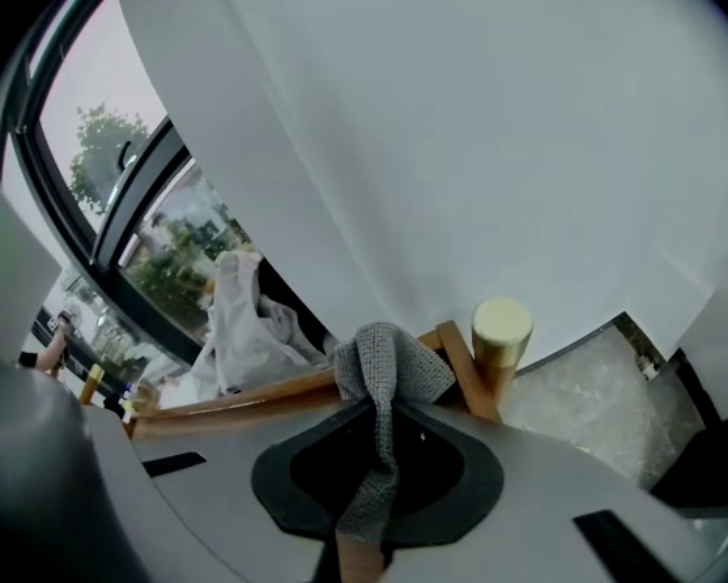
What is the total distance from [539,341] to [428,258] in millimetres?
471

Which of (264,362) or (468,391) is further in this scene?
(264,362)

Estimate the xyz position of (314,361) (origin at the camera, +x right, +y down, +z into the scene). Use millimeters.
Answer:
(-93, 128, 349)

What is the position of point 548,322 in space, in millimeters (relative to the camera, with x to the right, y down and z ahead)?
(457, 71, 370)

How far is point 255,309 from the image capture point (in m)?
0.30

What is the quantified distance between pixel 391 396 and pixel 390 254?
0.18 metres

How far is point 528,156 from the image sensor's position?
0.17 m

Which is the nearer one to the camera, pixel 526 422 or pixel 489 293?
pixel 489 293

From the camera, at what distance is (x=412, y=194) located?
19.9 cm

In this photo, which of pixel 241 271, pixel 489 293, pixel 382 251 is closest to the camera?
pixel 382 251

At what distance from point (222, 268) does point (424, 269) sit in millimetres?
359

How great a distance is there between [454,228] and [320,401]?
0.24 m

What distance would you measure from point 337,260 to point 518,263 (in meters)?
0.28

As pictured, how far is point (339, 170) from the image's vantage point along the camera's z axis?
7.07 inches

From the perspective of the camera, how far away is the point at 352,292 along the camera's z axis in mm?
260

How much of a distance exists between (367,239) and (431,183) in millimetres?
95

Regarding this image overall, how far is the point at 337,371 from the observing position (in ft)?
0.37

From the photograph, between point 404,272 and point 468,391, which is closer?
point 468,391

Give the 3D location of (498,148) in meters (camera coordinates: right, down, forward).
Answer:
(0.146, -0.164, 0.166)

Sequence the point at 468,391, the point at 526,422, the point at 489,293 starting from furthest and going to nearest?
1. the point at 526,422
2. the point at 489,293
3. the point at 468,391

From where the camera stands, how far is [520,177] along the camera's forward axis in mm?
184

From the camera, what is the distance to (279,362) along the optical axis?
29.5 centimetres

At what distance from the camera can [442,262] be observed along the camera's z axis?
0.831 ft
